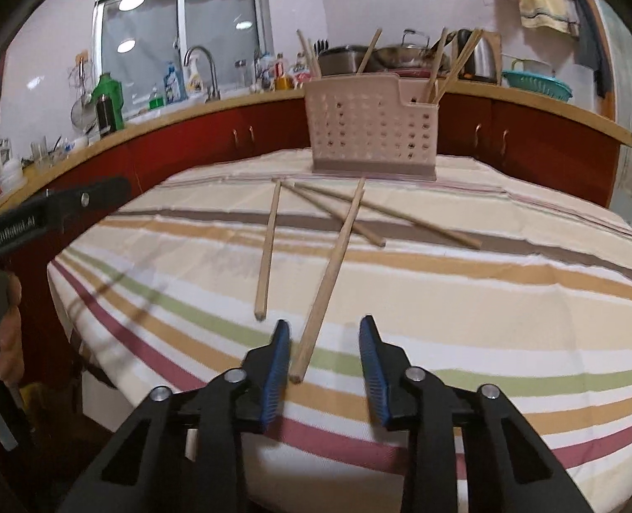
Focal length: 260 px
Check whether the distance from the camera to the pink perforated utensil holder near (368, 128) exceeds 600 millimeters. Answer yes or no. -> No
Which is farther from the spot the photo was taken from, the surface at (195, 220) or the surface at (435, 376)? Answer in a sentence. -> Between the surface at (195, 220) and the surface at (435, 376), the more distant from the lens is the surface at (195, 220).
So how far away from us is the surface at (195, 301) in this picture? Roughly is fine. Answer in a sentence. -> Relative to the camera, the surface at (195, 301) sits at a depth of 164 millimeters.
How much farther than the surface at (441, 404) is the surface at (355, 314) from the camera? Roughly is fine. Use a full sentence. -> The depth of the surface at (355, 314) minus the depth of the surface at (441, 404) comes out to 81 millimeters.
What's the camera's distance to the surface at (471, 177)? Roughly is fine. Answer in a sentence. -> The range from the camera to the surface at (471, 177) is 323 millimeters.
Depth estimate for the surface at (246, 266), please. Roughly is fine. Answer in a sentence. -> The picture puts the surface at (246, 266) at a depth of 193 millimeters.
